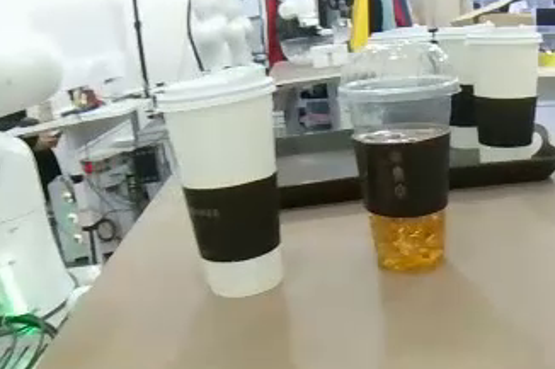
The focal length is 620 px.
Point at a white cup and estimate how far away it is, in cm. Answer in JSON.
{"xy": [215, 111], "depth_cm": 40.6}
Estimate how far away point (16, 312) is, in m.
0.757
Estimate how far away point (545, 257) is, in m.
0.488
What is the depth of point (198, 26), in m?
2.364
